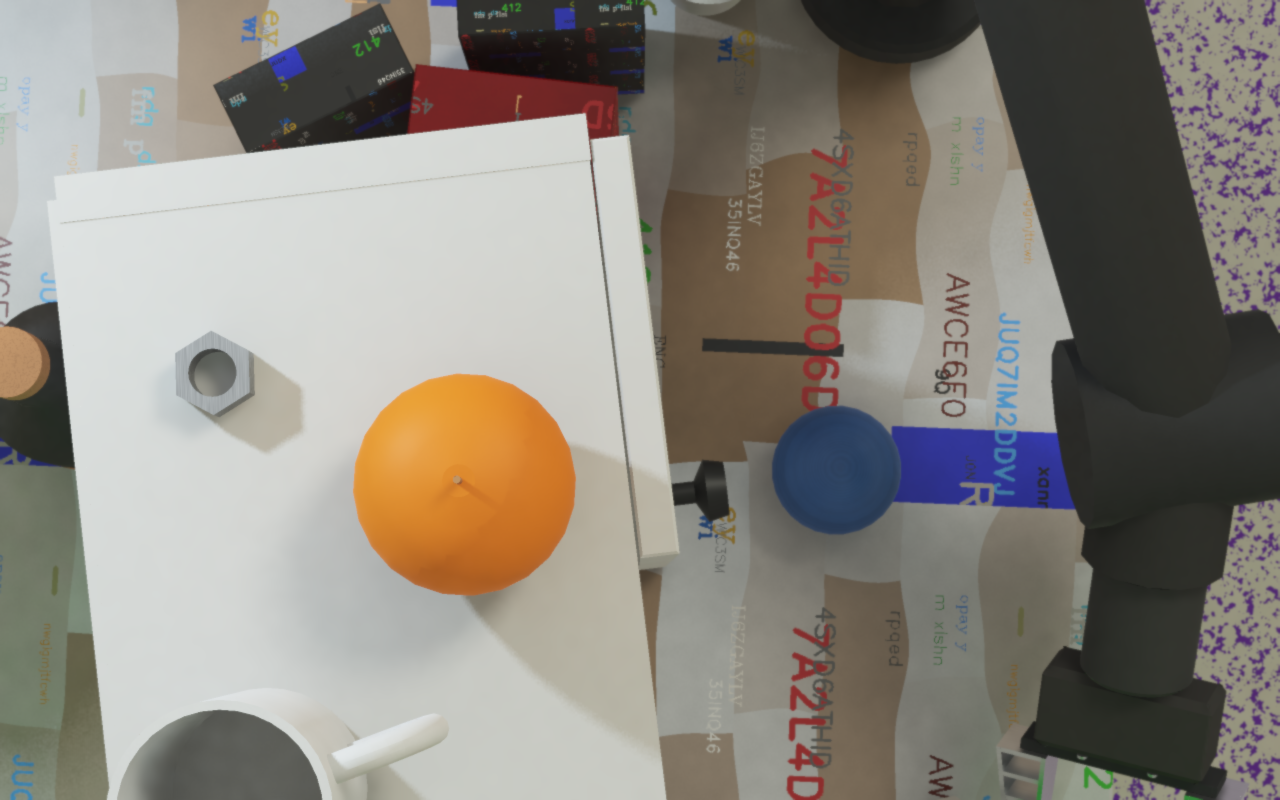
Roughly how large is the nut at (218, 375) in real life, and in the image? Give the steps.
True size ≈ 3.1 cm
Edge pixels: (175, 353), (254, 394)
Size in pixels = sqrt((254 - 175)^2 + (394 - 353)^2) = 89 px
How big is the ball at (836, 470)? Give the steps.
True size ≈ 6.5 cm
Edge pixels: (772, 470), (900, 470)
Size in pixels = 900 - 772 = 128 px
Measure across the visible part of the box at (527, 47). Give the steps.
True size ≈ 9.1 cm
Edge pixels: (461, 47), (644, 47)
Size in pixels = 644 - 461 = 183 px
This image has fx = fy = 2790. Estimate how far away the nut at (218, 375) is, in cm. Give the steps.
Depth = focal length * true size / size in pixels = 2790 * 3.1 / 89 = 97.2 cm
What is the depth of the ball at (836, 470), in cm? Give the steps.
Depth = focal length * true size / size in pixels = 2790 * 6.5 / 128 = 141.7 cm
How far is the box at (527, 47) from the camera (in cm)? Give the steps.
Depth = focal length * true size / size in pixels = 2790 * 9.1 / 183 = 138.7 cm
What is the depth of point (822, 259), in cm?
148.5
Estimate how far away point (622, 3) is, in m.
1.31
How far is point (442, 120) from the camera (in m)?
1.31
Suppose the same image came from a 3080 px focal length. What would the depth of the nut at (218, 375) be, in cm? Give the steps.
Depth = focal length * true size / size in pixels = 3080 * 3.1 / 89 = 107.3 cm
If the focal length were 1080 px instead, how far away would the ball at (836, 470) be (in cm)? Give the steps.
Depth = focal length * true size / size in pixels = 1080 * 6.5 / 128 = 54.8 cm
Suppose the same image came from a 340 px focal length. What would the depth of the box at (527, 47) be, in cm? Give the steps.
Depth = focal length * true size / size in pixels = 340 * 9.1 / 183 = 16.9 cm
